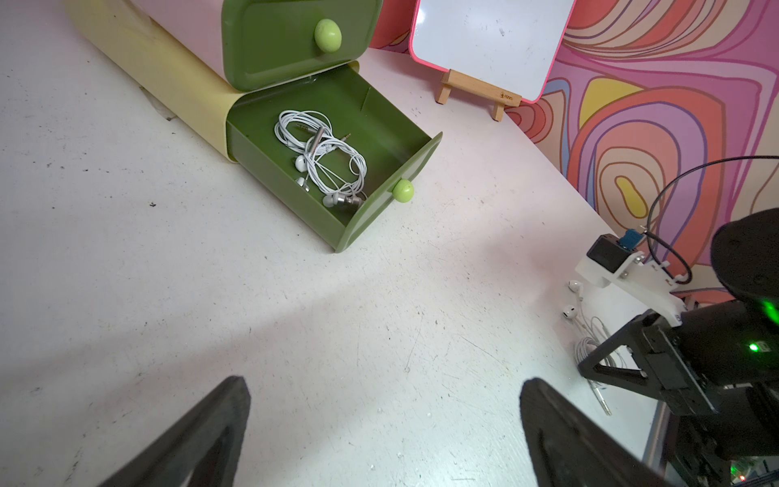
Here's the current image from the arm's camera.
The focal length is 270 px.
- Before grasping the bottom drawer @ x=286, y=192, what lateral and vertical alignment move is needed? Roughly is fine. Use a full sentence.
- Aiming the tool tip at the bottom drawer @ x=286, y=192 without moving forward requires 9 centimeters to the left and 1 centimeter up.
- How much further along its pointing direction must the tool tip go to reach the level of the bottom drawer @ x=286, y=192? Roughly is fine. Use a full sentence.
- The fingertips would come level with the bottom drawer @ x=286, y=192 after a forward move of 17 centimeters.
